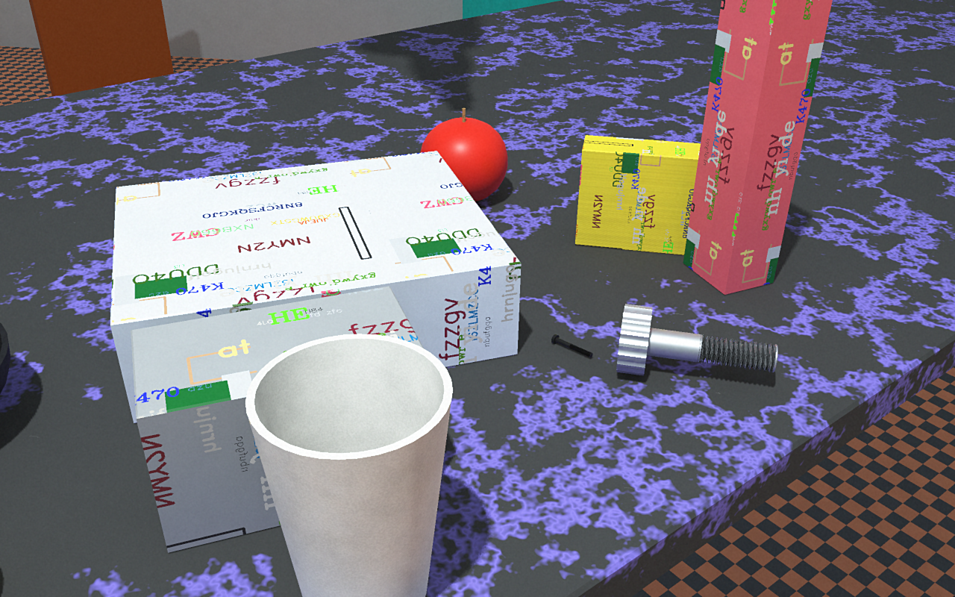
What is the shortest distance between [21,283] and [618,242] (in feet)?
1.311

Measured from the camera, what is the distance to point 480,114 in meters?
0.866

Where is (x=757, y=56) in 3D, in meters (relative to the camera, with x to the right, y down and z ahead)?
(0.158, -0.136, 0.507)

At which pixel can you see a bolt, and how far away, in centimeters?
[570,345], 52.4 centimeters

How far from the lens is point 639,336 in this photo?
483mm

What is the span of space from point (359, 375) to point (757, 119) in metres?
0.296

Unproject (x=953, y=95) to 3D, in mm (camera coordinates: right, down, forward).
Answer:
(491, -209, 928)

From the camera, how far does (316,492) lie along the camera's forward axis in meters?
0.303

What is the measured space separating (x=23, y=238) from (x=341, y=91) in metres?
0.376

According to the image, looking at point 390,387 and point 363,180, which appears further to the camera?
point 363,180

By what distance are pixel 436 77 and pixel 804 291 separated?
512 mm

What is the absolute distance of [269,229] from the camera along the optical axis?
1.704 ft

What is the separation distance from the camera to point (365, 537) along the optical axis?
317 millimetres

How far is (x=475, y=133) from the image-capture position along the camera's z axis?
0.661 metres

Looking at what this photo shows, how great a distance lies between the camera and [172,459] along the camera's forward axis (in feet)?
1.202

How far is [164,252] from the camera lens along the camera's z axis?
19.46 inches

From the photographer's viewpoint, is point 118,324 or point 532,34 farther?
point 532,34

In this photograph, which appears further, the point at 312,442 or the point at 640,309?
the point at 640,309
